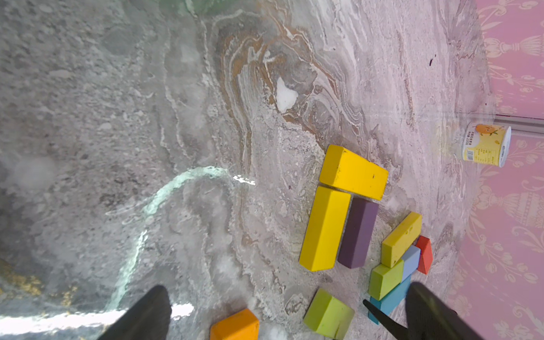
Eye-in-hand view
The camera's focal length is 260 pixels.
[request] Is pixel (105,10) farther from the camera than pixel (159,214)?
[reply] No
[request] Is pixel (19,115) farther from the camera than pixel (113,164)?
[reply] No
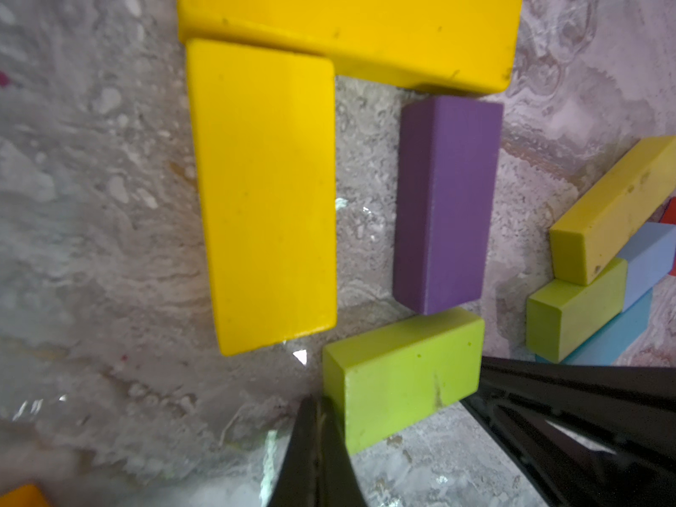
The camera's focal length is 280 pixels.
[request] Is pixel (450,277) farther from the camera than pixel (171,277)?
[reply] Yes
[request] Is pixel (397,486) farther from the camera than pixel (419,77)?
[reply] Yes
